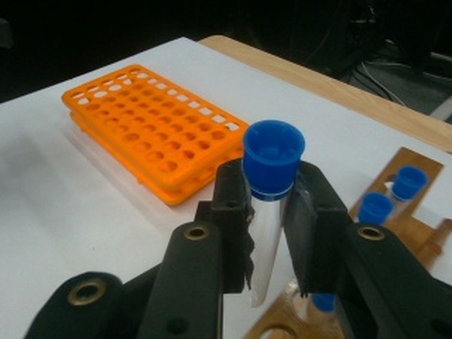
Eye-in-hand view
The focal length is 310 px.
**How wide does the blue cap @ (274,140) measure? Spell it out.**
Fourteen millimetres.

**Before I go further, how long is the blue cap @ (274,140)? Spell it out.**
Twenty-one millimetres.

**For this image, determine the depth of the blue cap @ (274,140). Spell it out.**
Seventy-eight millimetres.

